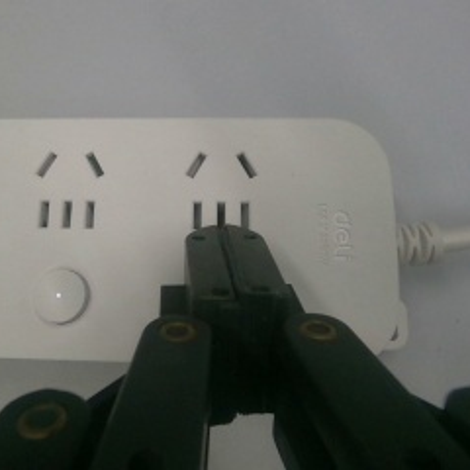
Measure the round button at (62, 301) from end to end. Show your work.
Actual span ≈ 1.4 cm
Endpoints: (62, 269), (62, 324)
Span in pixels = 324 - 269 = 55 px
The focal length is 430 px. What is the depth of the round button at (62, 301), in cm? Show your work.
Distance from the camera = focal length * actual span / span in pixels = 430 * 1.4 / 55 = 10.9 cm
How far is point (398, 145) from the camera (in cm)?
14.8
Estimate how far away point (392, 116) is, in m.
0.150
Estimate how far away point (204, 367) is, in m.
0.062
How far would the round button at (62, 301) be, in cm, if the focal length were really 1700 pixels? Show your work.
Distance from the camera = focal length * actual span / span in pixels = 1700 * 1.4 / 55 = 43.3 cm
